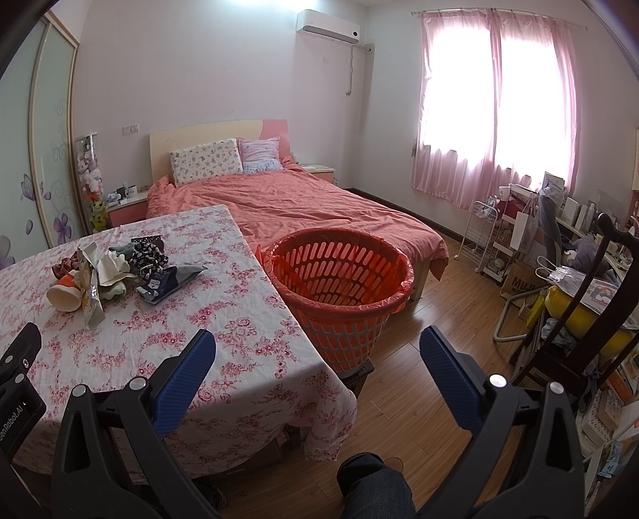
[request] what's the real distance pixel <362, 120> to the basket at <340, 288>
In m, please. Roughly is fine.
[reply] 3.12
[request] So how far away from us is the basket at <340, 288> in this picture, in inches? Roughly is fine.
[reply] 25
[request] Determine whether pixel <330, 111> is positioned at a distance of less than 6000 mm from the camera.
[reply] yes
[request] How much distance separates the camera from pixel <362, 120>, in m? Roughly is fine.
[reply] 2.97
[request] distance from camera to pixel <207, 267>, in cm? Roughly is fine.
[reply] 39
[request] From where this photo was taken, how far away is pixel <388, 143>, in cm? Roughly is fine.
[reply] 276
